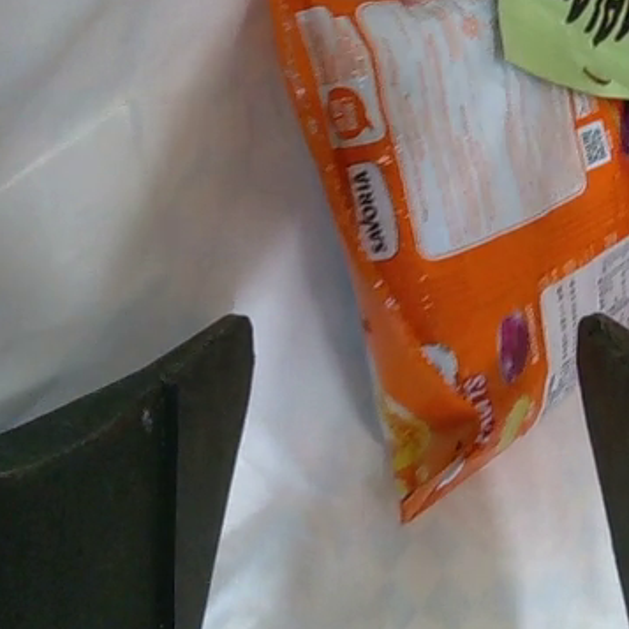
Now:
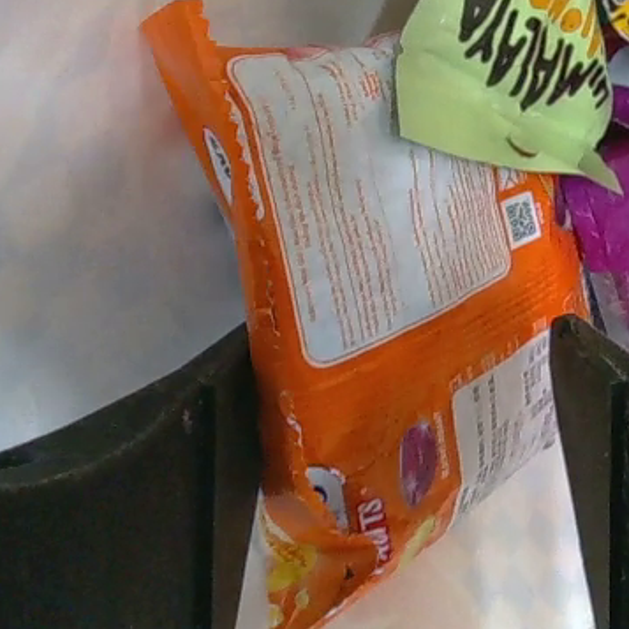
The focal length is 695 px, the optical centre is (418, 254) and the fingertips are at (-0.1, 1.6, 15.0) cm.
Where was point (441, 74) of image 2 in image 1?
[532, 10]
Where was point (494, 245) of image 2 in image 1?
[572, 165]
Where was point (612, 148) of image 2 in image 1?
out of view
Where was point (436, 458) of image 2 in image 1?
[527, 345]
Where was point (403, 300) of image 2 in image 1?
[500, 207]
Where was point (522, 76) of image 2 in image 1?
[595, 14]
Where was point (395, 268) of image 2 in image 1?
[493, 181]
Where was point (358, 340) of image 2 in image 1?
[464, 239]
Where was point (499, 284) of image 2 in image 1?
[577, 200]
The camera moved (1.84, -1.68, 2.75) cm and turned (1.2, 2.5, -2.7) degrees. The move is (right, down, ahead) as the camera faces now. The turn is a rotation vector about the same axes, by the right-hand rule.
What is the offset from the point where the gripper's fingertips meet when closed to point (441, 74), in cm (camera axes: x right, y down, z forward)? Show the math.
In image 1: (532, 10)
Lens distortion: small
Corrected for the turn = (532, 10) rotated by (-1.2, -2.5, 2.7) degrees = (511, 33)
Parallax in x = 511 - 441 = 70 px
Pixels from centre = 511 - 418 = 93 px
Depth = (focal length * move right - pixels from centre * move ahead) / parallax = (695 * 1.84 - 93 * 2.75) / 70 = (1278.8 - 255.75) / 70 = 1023.05 / 70 = 14.6 cm
Right of the camera = (x - centre x) * depth / focal length = (441 - 418) * 14.6 / 695 = 0.5 cm
Down from the camera = (y - centre y) * depth / focal length = (74 - 254) * 14.6 / 695 = -3.8 cm
Offset = (right, down, depth) - fingertips = (0.5, -3.8, 14.6) - (-0.1, 1.6, 15.0) = (0.6, -5.4, -0.4) cm
Would the fingertips close on that exact spot? no
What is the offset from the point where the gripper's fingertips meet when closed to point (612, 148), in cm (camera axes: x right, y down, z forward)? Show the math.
In image 1: out of view, so can't triangulate
Estimated depth ~ 20.1 cm
Right of the camera = (x - centre x) * depth / focal length = (612 - 418) * 20.1 / 695 = 5.6 cm
Down from the camera = (y - centre y) * depth / focal length = (148 - 254) * 20.1 / 695 = -3.1 cm
Offset = (right, down, depth) - fingertips = (5.6, -3.1, 20.1) - (-0.1, 1.6, 15.0) = (5.7, -4.7, 5.1) cm
Would the fingertips close on that exact spot? no
